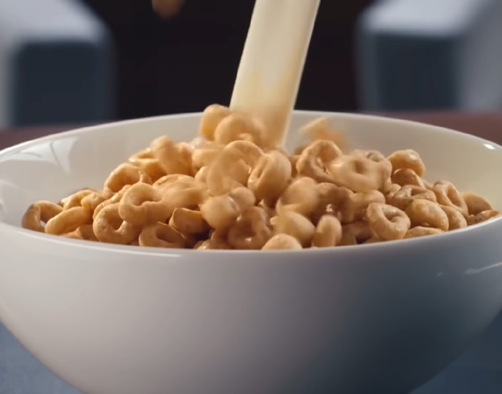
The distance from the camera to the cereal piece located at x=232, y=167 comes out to 28cm.
